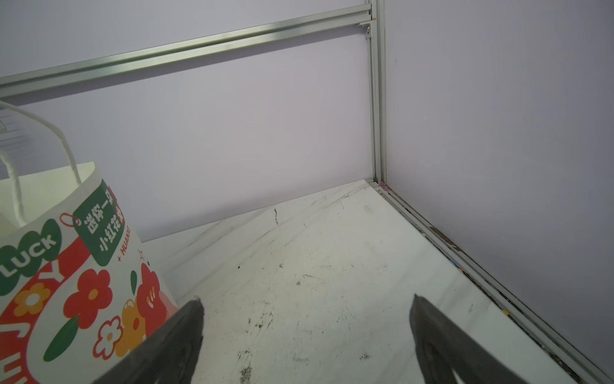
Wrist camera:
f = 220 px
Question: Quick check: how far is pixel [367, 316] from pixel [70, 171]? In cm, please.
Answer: 41.8 cm

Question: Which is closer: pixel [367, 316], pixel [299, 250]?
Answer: pixel [367, 316]

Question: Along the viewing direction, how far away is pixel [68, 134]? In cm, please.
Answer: 47.6 cm

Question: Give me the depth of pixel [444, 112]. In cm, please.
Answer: 39.3 cm

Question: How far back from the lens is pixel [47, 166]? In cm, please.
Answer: 49.2 cm

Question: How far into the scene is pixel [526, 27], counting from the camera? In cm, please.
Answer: 25.1 cm

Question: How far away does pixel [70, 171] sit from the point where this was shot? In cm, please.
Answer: 24.8 cm

